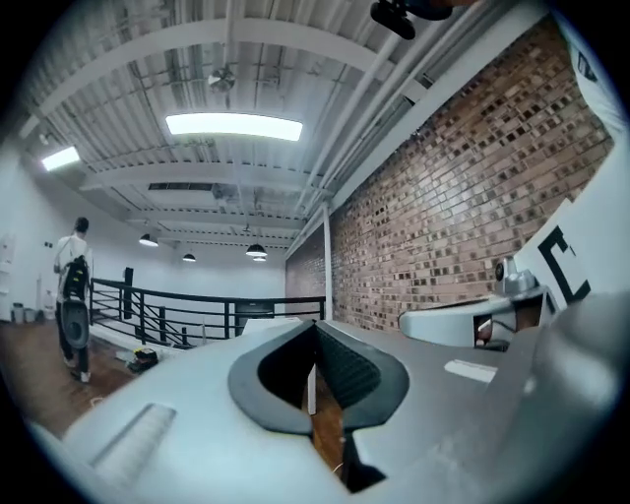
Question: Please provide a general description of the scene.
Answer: The view shows an indoor space with a high white ceiling that has exposed beams and pipes, seen through a wide-angle lens. Pale equipment with a dark opening fills the foreground, and a patterned wall rises on the right. Further back there are hanging lamps, and a person is visible on the left.

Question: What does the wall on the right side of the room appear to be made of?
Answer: The wall on the right appears to be made of brick.

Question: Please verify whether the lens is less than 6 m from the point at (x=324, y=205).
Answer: yes

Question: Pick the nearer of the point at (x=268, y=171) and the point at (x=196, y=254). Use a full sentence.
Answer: For the point at (x=268, y=171) versus the point at (x=196, y=254), closer to the camera is the point at (x=268, y=171).

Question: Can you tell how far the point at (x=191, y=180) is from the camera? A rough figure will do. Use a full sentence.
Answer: From the viewpoint of this photo, the point at (x=191, y=180) is 1.8 m away.

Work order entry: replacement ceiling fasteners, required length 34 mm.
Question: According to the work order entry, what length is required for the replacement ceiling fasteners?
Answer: The required length for the replacement ceiling fasteners is 34 mm.

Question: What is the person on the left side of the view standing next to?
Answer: The person is standing next to a black railing.

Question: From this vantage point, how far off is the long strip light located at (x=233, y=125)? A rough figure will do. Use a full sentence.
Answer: The depth of the long strip light located at (x=233, y=125) is 0.9 m.

